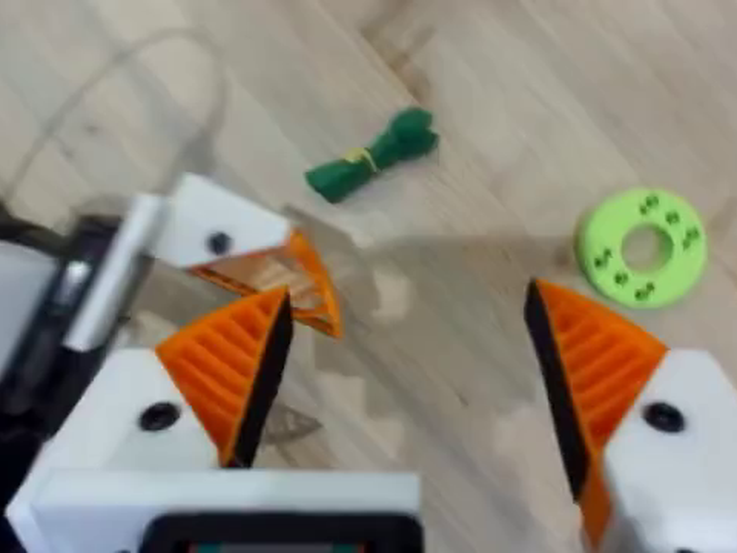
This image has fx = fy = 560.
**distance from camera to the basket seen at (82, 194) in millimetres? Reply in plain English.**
I can't find the basket in this picture.

